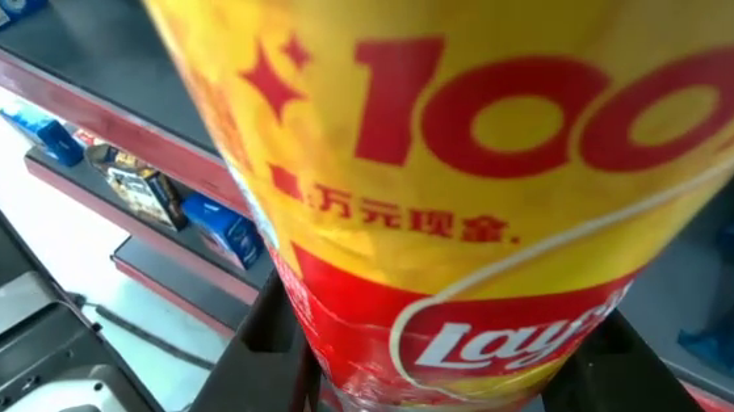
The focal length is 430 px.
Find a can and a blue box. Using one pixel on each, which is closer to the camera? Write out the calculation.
Can: pixel (478, 146), depth ≈ 3.9 cm
Blue box: pixel (227, 230), depth ≈ 68.6 cm
Depths: 3.9 < 68.6
Closer to the camera: can
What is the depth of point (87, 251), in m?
1.34
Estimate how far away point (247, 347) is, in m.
0.09
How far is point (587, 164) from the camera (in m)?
0.04
